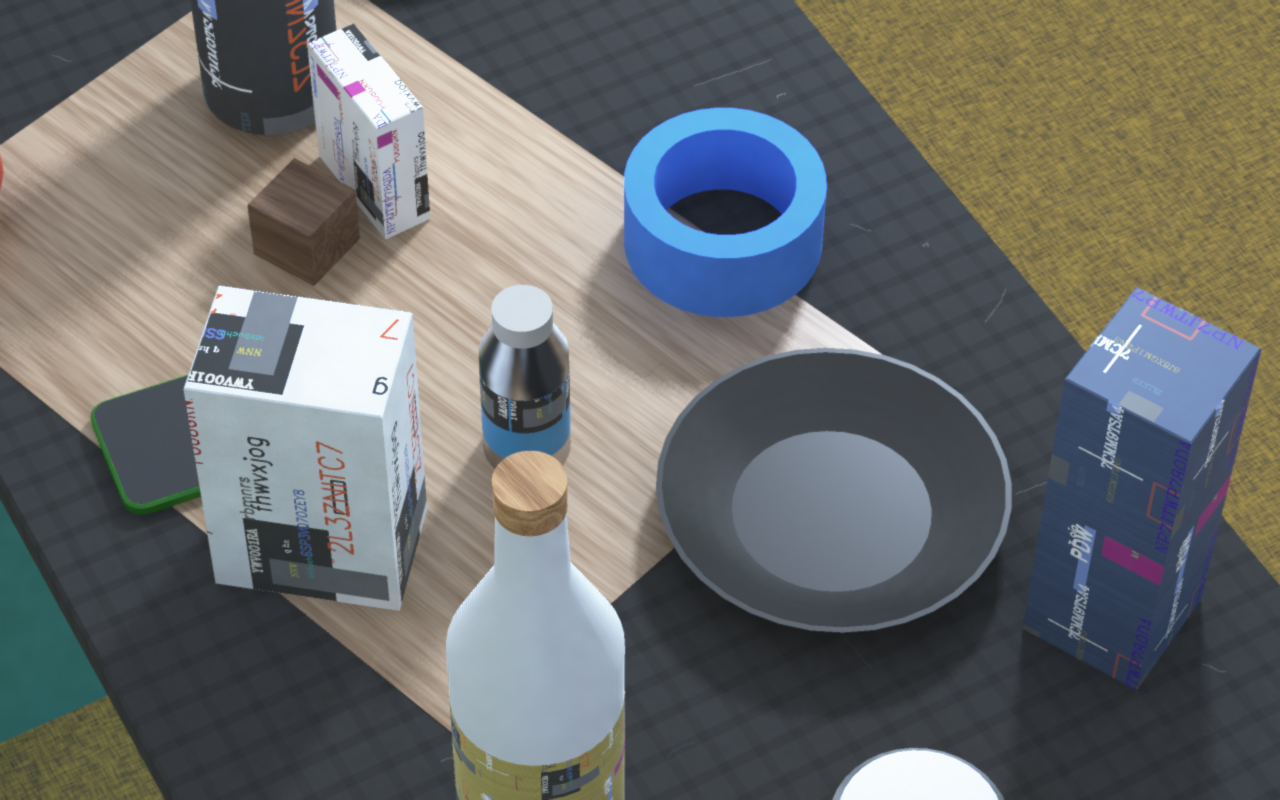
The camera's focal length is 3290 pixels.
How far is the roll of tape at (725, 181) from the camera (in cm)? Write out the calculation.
True span ≈ 11.7 cm
Edge pixels: (725, 108), (725, 316)
Span in pixels = 316 − 108 = 208 px
Distance from the camera = focal length × true span ÷ span in pixels = 3290 × 11.7 ÷ 208 = 185.1 cm
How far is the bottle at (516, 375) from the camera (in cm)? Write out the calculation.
True span ≈ 4.5 cm
Edge pixels: (479, 378), (569, 373)
Span in pixels = √((569 − 479)² + (378 − 373)²) = 90 px
Distance from the camera = focal length × true span ÷ span in pixels = 3290 × 4.5 ÷ 90 = 164.5 cm
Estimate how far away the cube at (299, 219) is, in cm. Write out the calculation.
True span ≈ 5.9 cm
Edge pixels: (256, 196), (351, 246)
Span in pixels = √((351 − 256)² + (246 − 196)²) = 107 px
Distance from the camera = focal length × true span ÷ span in pixels = 3290 × 5.9 ÷ 107 = 181.4 cm
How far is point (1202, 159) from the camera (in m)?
3.072
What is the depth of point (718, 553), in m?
1.641
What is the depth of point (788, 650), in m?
1.620
